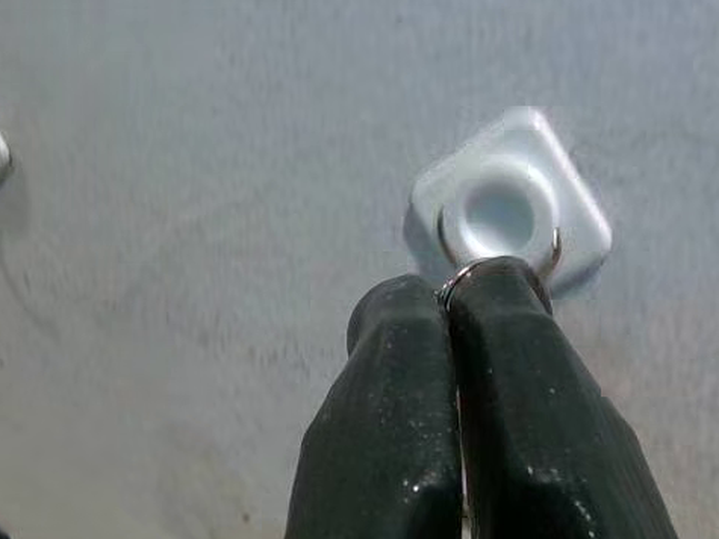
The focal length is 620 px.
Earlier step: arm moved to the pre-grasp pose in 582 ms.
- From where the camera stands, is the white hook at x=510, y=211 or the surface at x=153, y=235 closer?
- The white hook at x=510, y=211
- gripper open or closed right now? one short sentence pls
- The gripper looks closed, with its two fingers almost touching.
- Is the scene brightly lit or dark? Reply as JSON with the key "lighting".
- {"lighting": "bright"}
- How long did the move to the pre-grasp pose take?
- 582 ms
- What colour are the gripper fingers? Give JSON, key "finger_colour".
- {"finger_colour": "black"}
